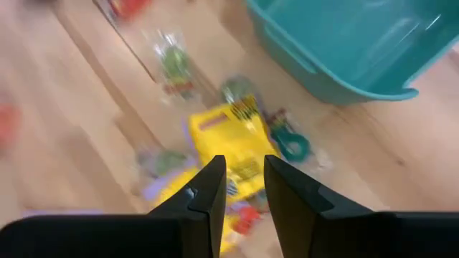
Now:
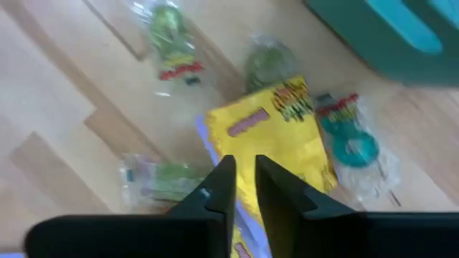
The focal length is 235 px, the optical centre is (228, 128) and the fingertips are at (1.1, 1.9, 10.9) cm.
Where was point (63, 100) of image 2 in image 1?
[101, 104]
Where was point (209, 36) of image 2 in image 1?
[201, 68]
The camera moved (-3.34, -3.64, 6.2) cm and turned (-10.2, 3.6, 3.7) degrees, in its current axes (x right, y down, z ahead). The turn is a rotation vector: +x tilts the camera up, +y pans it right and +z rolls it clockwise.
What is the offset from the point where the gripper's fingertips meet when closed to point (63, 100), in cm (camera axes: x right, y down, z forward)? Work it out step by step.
Match in image 1: (101, 104)
Lens distortion: small
With the camera's turn undone = (101, 104) rotated by (10.2, -3.6, -3.7) degrees = (74, 68)
Shift in y = 68 - 100 = -32 px
Pixels from centre = 68 - 128 = -60 px
Depth = (focal length * move down - pixels from centre * move ahead) / shift = (235 * (-3.64) - (-60) * 6.2) / (-32) = (-855.4 - (-372)) / (-32) = -483.4 / (-32) = 15.1 cm
Right of the camera: about -10.8 cm
Down from the camera: about -1.8 cm
From the fingertips = (right, down, depth) - fingertips = (-10.8, -1.8, 15.1) - (1.1, 1.9, 10.9) = (-11.9, -3.7, 4.2) cm
Between the fingers? no
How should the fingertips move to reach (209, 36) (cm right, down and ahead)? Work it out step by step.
Match in image 1: (201, 68)
Lens distortion: small
With the camera's turn undone = (201, 68) rotated by (10.2, -3.6, -3.7) degrees = (178, 22)
Shift in x = 178 - 209 = -31 px
Pixels from centre = 178 - 228 = -50 px
Depth = (focal length * move right - pixels from centre * move ahead) / shift = (235 * (-3.34) - (-50) * 6.2) / (-31) = (-784.9 - (-310)) / (-31) = -474.9 / (-31) = 15.3 cm
Right of the camera = (x - centre x) * depth / focal length = (209 - 228) * 15.3 / 235 = -1.2 cm
Down from the camera = (y - centre y) * depth / focal length = (36 - 128) * 15.3 / 235 = -6.0 cm
From the fingertips = (right, down, depth) - fingertips = (-1.2, -6.0, 15.3) - (1.1, 1.9, 10.9) = (-2.3, -7.9, 4.4) cm
Between the fingers? no
